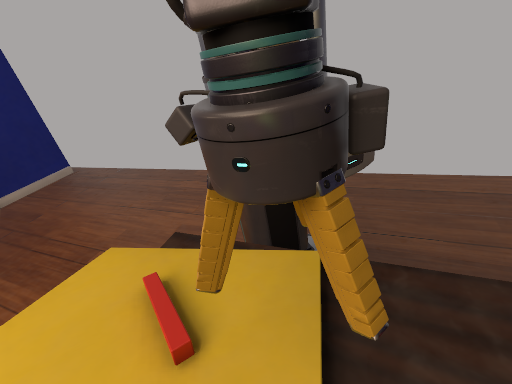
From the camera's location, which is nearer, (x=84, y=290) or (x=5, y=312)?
(x=84, y=290)

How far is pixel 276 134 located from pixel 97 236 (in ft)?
7.496

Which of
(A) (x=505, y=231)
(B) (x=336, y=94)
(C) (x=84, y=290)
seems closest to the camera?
(B) (x=336, y=94)

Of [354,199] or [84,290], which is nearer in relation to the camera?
[84,290]

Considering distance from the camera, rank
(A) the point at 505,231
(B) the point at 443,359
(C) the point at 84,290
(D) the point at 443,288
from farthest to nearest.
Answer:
1. (A) the point at 505,231
2. (C) the point at 84,290
3. (D) the point at 443,288
4. (B) the point at 443,359

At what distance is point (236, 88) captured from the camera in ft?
0.379

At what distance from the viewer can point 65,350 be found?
0.300 metres

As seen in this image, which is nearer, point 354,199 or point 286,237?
point 286,237

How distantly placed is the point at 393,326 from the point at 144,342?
303 mm

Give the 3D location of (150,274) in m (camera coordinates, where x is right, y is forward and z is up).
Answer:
(-0.163, 0.389, -0.128)

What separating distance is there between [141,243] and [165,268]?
5.027 ft

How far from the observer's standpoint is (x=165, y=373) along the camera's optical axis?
25.7cm

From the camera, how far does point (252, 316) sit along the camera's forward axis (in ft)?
1.027

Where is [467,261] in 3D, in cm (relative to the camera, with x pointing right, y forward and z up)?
(102.7, 121.9, -33.8)

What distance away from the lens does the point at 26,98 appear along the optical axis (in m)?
3.059

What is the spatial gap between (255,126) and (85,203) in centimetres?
299.4

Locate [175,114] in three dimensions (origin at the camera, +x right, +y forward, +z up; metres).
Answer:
(-0.061, 0.190, 0.059)

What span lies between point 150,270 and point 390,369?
374 millimetres

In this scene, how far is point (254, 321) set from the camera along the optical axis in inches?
12.02

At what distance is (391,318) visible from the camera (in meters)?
0.320

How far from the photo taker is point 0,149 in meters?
2.868

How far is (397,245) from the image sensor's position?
138.0cm

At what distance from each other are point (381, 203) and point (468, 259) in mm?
583
